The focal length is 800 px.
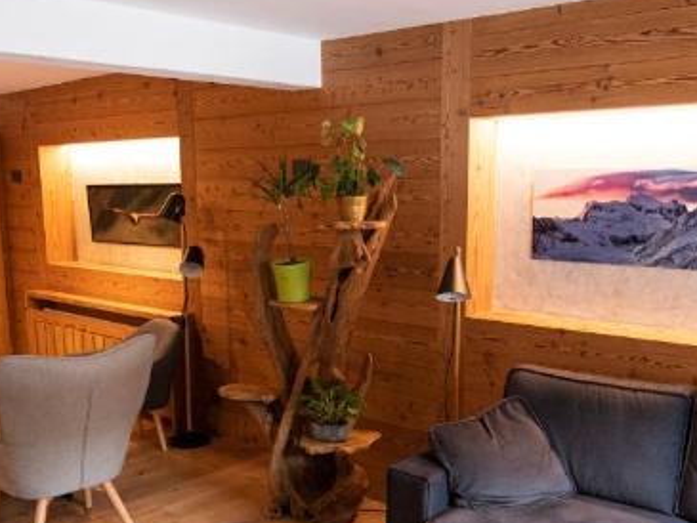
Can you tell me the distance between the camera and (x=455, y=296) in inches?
134

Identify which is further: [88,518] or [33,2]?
[88,518]

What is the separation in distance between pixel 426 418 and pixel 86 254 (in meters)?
3.45

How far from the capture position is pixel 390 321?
4056 mm

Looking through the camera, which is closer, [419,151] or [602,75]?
[602,75]

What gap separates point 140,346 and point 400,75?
1.78 metres

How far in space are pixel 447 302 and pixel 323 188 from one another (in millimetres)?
844

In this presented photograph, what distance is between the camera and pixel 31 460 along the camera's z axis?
3218 millimetres

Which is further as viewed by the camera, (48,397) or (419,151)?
(419,151)

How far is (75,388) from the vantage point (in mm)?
3194

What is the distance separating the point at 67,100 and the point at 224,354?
2.34m

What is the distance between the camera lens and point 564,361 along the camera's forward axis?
3465 mm

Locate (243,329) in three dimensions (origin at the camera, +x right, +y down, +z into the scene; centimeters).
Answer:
(-64, 44, 486)

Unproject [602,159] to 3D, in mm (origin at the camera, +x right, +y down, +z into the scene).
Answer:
(1074, -411, 3479)

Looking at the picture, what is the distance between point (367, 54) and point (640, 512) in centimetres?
250

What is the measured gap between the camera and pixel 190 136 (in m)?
5.00

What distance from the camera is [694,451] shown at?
282cm

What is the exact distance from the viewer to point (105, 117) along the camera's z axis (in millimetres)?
5627

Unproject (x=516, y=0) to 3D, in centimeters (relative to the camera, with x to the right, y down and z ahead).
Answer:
(67, -103, 338)

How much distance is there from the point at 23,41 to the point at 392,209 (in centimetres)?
166

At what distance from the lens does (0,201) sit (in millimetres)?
6695
